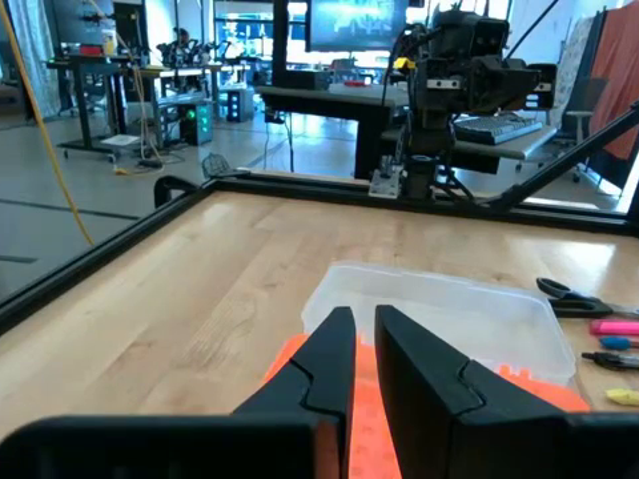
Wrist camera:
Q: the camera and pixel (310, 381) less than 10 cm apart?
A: Yes
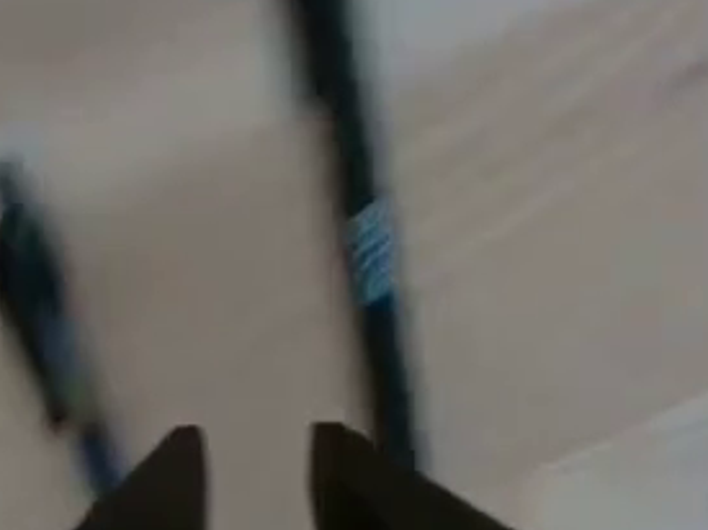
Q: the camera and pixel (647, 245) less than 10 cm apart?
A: No
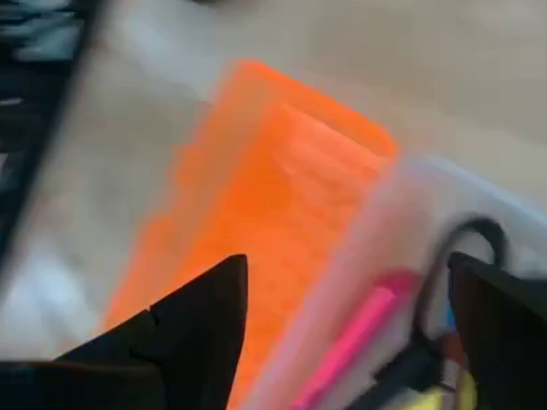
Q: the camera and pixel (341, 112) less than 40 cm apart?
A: Yes
